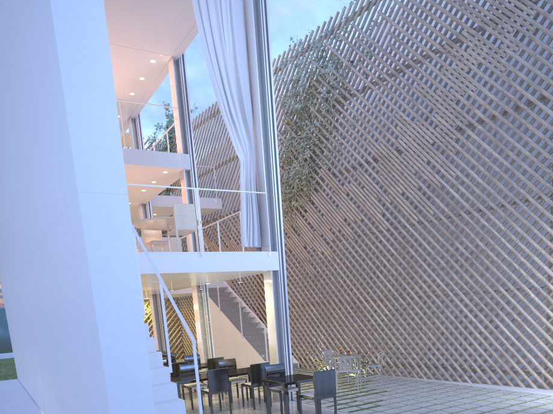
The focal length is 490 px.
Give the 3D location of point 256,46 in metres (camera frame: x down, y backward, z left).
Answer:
(-1.25, -5.05, 0.17)

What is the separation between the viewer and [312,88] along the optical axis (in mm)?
7124

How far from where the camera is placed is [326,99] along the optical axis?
22.5 ft

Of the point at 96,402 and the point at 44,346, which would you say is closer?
the point at 96,402

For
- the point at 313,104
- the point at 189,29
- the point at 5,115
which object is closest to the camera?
the point at 5,115

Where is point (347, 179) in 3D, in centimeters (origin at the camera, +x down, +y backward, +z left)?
(-38, -858, -113)

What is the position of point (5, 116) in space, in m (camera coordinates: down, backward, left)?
(-0.59, -4.13, 1.95)

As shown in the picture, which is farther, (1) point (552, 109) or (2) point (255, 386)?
(1) point (552, 109)

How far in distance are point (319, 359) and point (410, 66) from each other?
3491 millimetres

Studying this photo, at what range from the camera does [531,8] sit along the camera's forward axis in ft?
16.3

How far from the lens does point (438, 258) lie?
17.4 feet

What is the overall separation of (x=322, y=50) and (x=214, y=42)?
2433 millimetres

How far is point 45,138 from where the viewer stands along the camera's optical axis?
8.62ft

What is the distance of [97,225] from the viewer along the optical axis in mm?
2089

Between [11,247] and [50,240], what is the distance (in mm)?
2956

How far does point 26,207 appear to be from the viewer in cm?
368

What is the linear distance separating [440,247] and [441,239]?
83 millimetres

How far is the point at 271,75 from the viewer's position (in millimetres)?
4997

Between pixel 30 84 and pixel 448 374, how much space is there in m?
4.34

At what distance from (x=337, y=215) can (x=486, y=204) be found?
1755mm

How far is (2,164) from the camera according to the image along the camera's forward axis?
4961mm

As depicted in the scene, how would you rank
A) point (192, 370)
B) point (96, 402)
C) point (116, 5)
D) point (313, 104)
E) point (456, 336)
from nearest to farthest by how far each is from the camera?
point (96, 402) → point (192, 370) → point (456, 336) → point (116, 5) → point (313, 104)

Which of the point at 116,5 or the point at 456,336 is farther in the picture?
the point at 116,5
